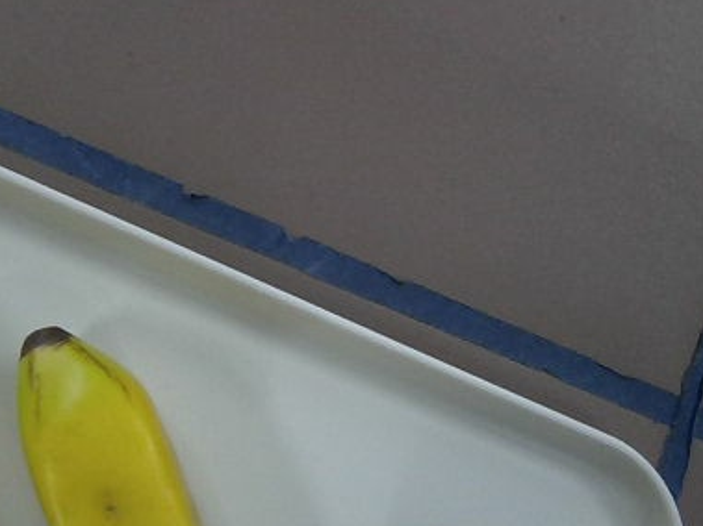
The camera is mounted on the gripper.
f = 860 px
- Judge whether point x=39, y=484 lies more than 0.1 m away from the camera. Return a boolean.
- true
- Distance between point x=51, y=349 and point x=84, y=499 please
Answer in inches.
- approximately 1.4 in
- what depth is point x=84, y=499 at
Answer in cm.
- approximately 19.5 cm
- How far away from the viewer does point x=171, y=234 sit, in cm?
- approximately 23.6 cm
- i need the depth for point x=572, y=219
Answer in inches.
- approximately 10.6 in
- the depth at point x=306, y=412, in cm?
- approximately 23.7 cm
